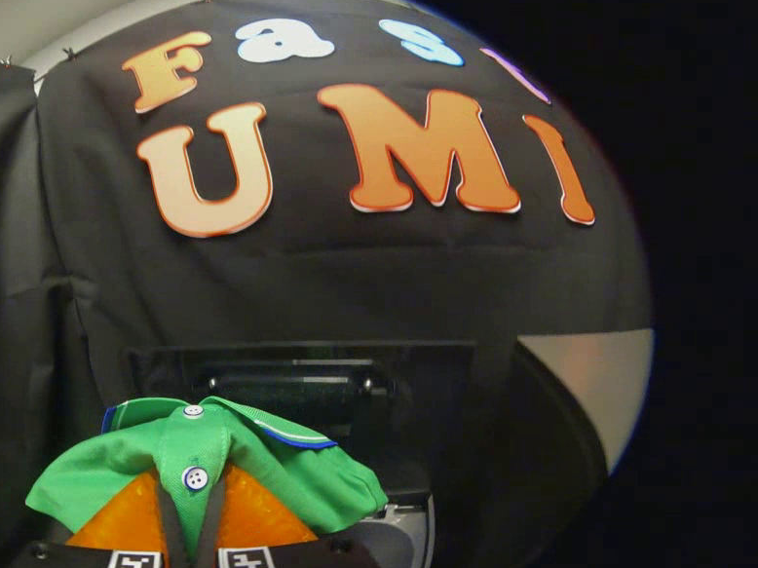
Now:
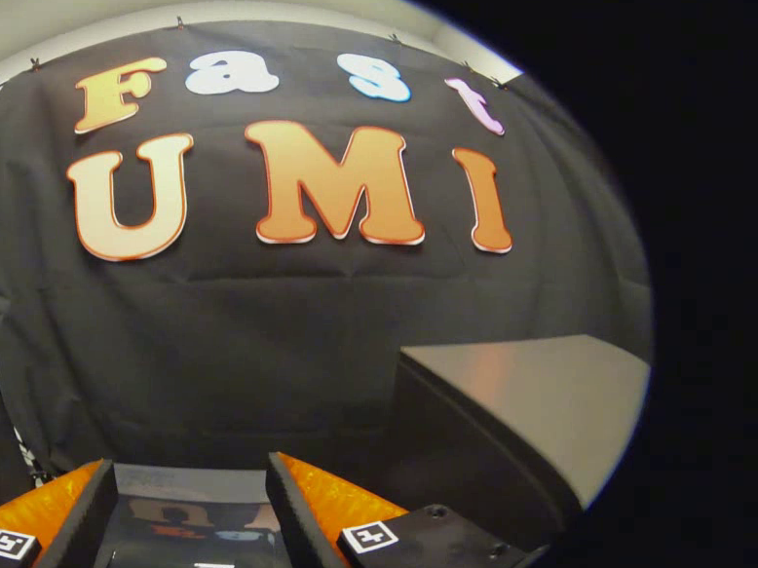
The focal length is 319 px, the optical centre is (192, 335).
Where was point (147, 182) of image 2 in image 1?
[225, 155]
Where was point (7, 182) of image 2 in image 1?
[75, 167]
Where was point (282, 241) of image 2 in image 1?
[378, 209]
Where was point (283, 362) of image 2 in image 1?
[385, 341]
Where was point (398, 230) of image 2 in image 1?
[495, 197]
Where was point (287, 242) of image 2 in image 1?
[384, 210]
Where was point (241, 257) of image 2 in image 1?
[337, 228]
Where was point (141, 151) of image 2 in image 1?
[212, 124]
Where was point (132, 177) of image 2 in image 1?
[207, 151]
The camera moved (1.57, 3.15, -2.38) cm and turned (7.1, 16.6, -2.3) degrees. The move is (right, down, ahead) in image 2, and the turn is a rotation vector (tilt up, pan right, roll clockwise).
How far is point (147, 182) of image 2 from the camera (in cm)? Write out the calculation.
In image 1: (225, 155)
Lens distortion: too large to triangulate
Estimated depth ≈ 64.2 cm
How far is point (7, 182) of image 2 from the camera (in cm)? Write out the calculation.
In image 1: (75, 167)
Lens distortion: too large to triangulate
Estimated depth ≈ 69.8 cm
